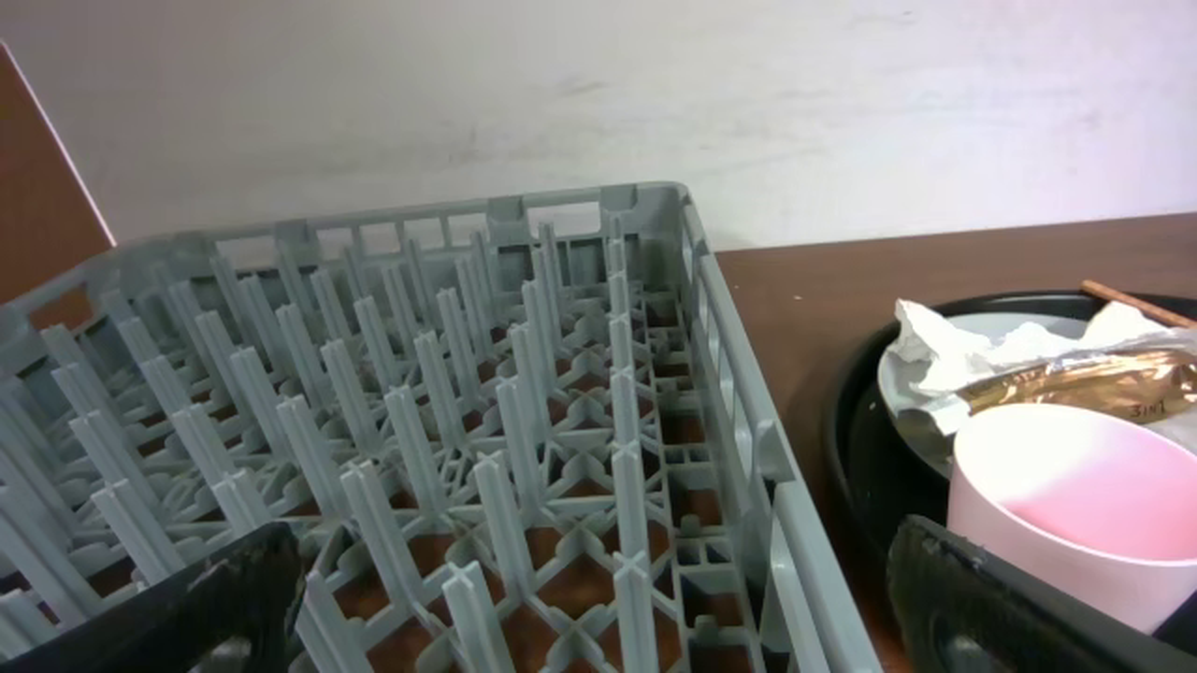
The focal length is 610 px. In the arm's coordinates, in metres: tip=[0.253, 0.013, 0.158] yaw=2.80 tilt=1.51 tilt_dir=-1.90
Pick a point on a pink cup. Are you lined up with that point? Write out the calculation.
Pink cup: at (1074, 485)
Going straight down, the gripper lands: below the image
Gap right in the image ≈ 0.173 m
Gap up in the image ≈ 0.108 m
Image right, in the arm's axes = (cos(yaw), sin(yaw)) = (cos(2.80), sin(2.80)) = (-0.942, 0.335)
Image up, in the arm's axes = (-sin(yaw), cos(yaw)) = (-0.335, -0.942)
Move = gap right × image right + gap up × image up = 0.173 × (-0.942, 0.335) + 0.108 × (-0.335, -0.942) = (-0.199, -0.044) m
New position = tip + move = (0.253, 0.013) + (-0.199, -0.044) = (0.054, -0.031) m
Length of the move = √((-0.199)² + (-0.044)²) = 0.204 m
Lined up (within 0.02 m)? 0.204 ≥ 0.02, so no
